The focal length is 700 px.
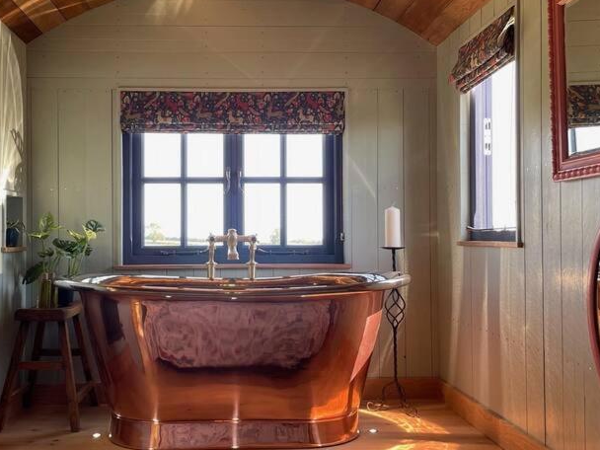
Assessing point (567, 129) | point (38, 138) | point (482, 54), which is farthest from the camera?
point (38, 138)

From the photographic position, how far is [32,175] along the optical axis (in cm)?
366

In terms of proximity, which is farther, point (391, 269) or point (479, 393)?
point (391, 269)

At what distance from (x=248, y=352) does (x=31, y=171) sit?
1.77 meters

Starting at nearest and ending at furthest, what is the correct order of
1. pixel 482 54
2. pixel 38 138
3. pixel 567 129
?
pixel 567 129
pixel 482 54
pixel 38 138

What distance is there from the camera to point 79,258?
3657 millimetres

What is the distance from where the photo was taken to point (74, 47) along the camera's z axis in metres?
3.71

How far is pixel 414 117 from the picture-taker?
12.8ft

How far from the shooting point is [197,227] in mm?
3847

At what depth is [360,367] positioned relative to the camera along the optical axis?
9.46ft

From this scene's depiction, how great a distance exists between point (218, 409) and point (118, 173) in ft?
5.10

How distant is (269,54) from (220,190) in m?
0.79

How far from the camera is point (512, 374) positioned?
9.44 ft

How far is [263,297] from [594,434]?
1.17 meters

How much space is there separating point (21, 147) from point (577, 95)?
2.64 metres

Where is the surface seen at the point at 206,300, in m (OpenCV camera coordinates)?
(-0.35, 0.28, 2.61)

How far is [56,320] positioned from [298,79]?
1795mm

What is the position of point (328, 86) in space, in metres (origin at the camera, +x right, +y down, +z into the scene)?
(0.15, -0.76, 3.85)

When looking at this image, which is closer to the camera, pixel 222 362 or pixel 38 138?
pixel 222 362

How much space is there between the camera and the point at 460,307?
11.5 feet

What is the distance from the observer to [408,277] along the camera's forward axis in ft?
9.80

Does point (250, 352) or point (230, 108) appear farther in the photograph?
point (230, 108)

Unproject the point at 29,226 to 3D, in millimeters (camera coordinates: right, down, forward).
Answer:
(-1451, 8, 3647)
